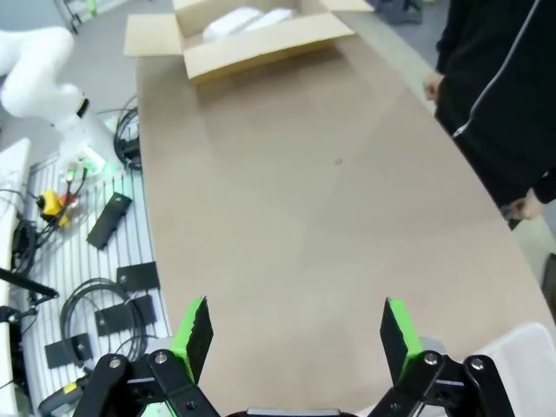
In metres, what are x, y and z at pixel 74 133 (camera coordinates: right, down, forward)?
(-0.522, -0.210, 0.667)

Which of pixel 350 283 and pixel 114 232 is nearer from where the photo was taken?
pixel 350 283

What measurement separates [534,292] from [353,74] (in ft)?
1.923

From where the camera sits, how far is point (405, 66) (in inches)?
74.49

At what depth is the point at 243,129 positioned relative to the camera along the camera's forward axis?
0.608m

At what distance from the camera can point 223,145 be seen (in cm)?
59.5

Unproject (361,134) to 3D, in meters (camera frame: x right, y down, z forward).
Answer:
(0.159, -0.155, 0.574)

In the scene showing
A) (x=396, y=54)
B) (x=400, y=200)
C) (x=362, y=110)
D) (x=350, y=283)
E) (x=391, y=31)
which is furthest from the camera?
(x=391, y=31)

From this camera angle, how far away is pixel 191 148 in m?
0.602

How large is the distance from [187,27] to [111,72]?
6.235 feet

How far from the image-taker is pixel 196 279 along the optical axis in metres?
0.483

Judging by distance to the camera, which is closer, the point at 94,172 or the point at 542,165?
the point at 542,165

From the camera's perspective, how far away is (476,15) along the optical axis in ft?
1.362

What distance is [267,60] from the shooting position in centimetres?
67.1

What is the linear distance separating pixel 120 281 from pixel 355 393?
53.2 centimetres

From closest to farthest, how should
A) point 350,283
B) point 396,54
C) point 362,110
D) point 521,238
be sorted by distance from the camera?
point 350,283 → point 362,110 → point 521,238 → point 396,54

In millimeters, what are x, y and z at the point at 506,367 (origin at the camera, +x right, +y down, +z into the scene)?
(364, 243, 363)

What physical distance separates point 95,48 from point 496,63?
3317 millimetres

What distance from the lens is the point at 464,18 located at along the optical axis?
1.584 ft

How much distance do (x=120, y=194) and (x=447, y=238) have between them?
73.9cm

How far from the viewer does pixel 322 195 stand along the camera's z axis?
0.525 metres

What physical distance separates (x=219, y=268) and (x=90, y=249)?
42.9 centimetres

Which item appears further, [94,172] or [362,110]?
[94,172]
